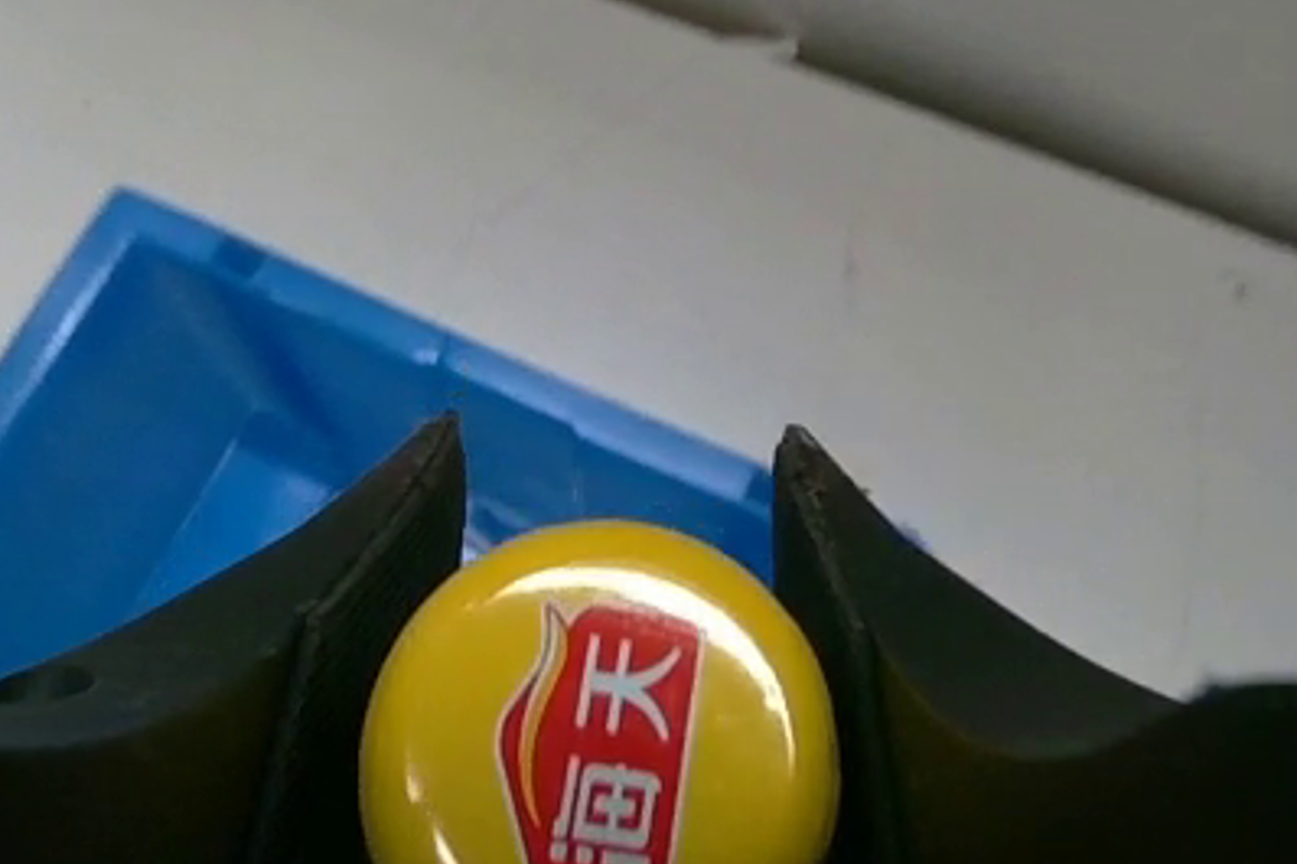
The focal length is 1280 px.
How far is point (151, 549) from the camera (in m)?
0.369
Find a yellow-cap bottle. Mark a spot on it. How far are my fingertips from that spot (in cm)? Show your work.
Where the fingertips would meet: pixel (617, 455), depth ≈ 14.9 cm
Yellow-cap bottle: pixel (594, 748), depth ≈ 8.4 cm
Forward = object depth - fingertip depth = 8.4 - 14.9 = -6.5 cm
Right of the fingertips ≈ 0.1 cm
Down from the fingertips ≈ 1.2 cm
Distance = √(forward² + right² + down²) = √((-6.5)² + 0.1² + 1.2²) = 6.6 cm
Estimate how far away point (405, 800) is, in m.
0.084
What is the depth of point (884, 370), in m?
0.415
